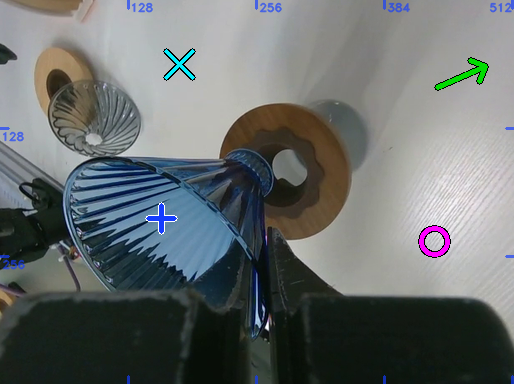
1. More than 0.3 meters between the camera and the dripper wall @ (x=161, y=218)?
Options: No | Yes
No
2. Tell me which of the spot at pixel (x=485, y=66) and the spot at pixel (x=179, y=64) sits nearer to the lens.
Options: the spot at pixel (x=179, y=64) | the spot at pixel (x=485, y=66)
the spot at pixel (x=485, y=66)
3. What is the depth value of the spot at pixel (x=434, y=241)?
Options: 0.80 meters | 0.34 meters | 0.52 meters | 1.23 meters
0.34 meters
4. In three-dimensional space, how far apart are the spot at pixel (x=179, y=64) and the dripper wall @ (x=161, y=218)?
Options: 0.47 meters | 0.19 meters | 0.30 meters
0.30 meters
